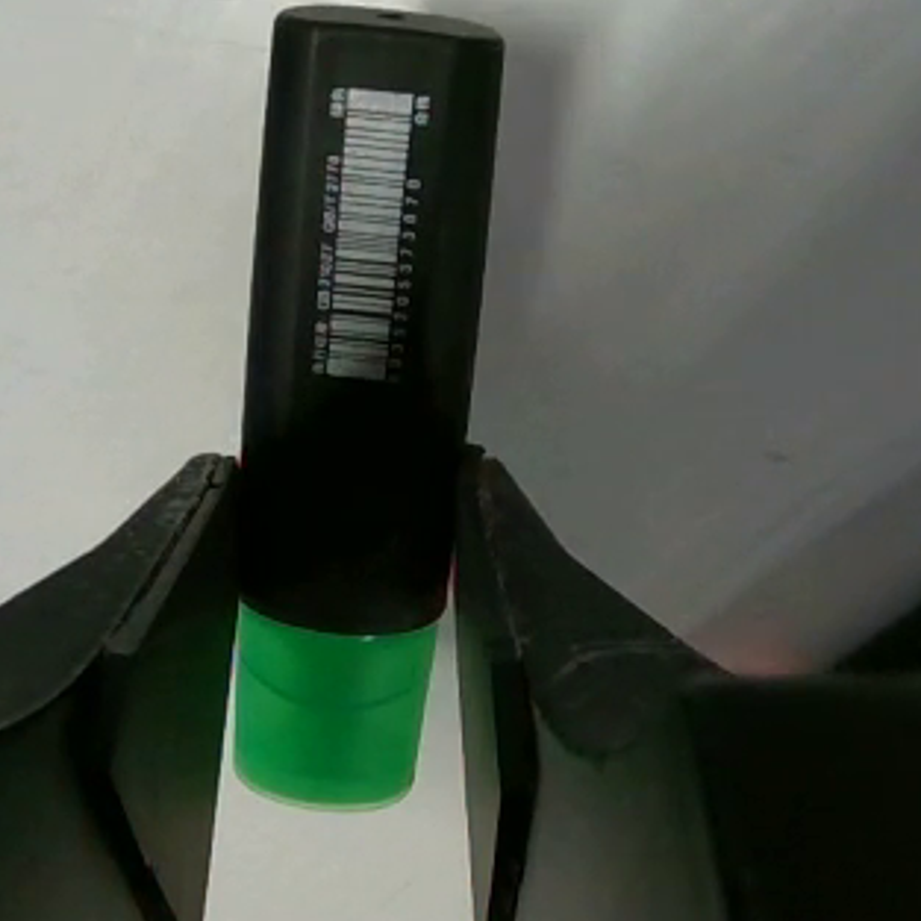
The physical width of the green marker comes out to 2.5 cm.
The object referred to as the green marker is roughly 9.3 cm long.
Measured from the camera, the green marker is 12.1 cm away.
